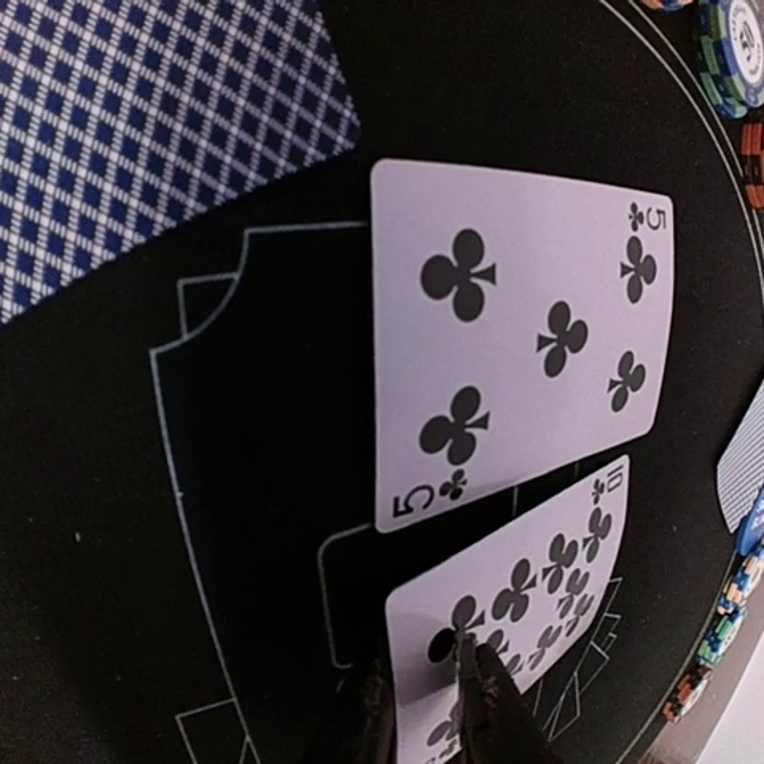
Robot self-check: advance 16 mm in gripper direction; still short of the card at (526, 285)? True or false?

True.

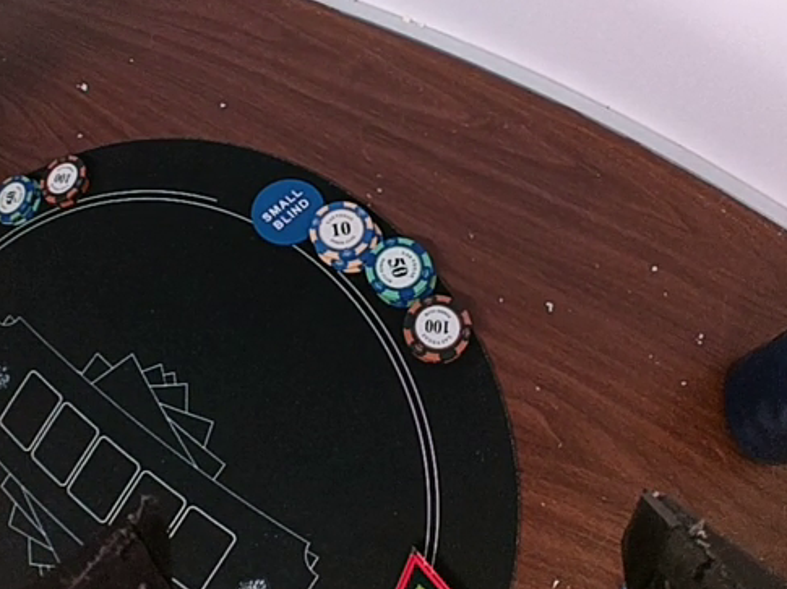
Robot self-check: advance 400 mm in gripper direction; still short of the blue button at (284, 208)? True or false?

False.

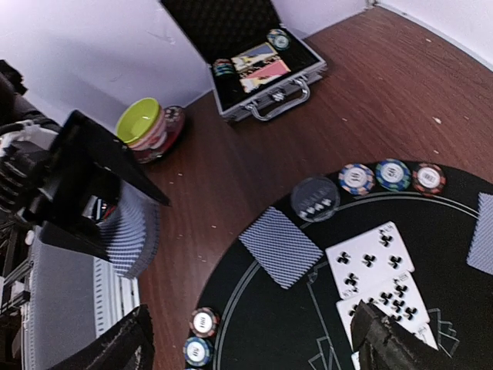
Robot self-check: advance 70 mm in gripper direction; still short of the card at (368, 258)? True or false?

True.

